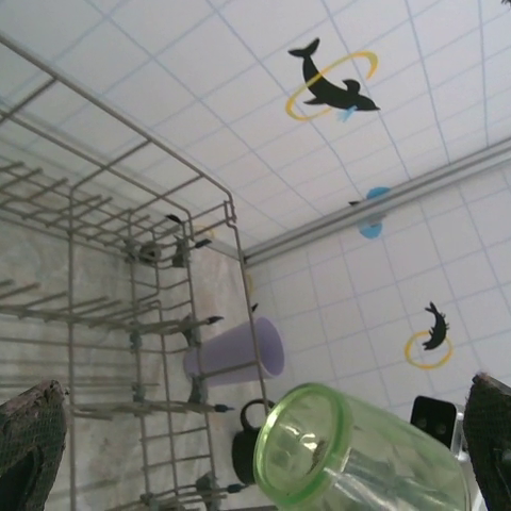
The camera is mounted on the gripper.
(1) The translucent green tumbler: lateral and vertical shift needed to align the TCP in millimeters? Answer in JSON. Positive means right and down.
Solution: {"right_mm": 31, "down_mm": 91}
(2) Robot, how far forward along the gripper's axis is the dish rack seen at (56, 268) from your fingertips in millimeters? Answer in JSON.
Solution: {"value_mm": 342}
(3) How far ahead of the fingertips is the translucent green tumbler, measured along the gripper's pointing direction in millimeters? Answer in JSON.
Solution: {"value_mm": 56}
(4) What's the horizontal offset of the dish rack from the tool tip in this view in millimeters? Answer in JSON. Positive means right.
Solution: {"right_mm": -234}
